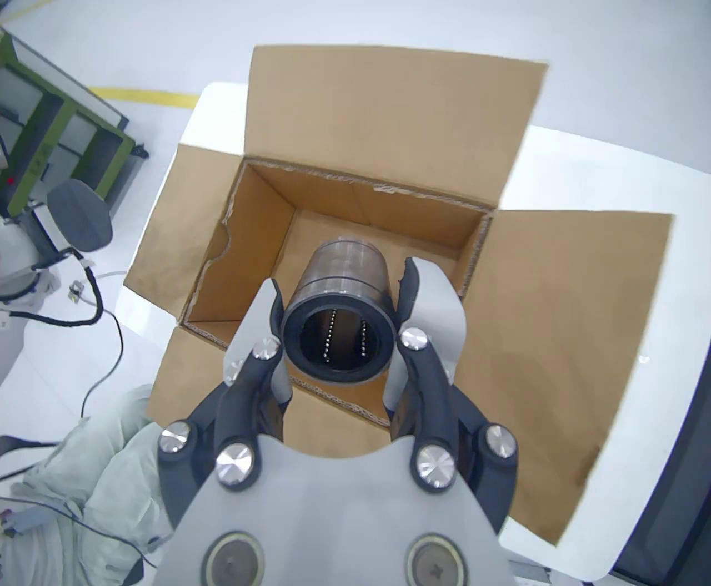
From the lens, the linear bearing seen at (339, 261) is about 0.117 meters away.
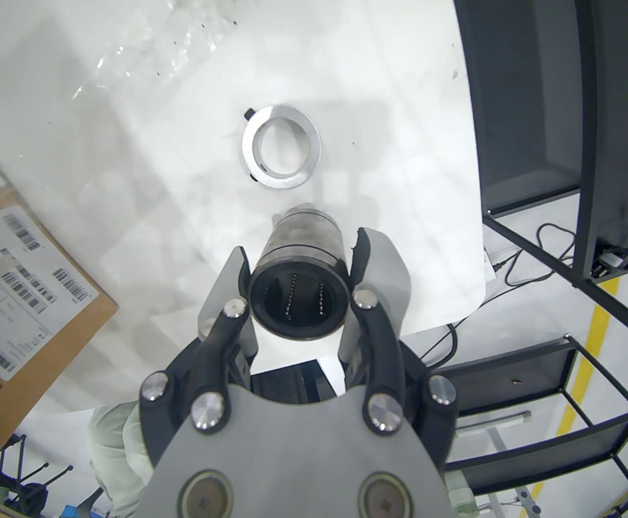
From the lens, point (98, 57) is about 0.134 meters away.
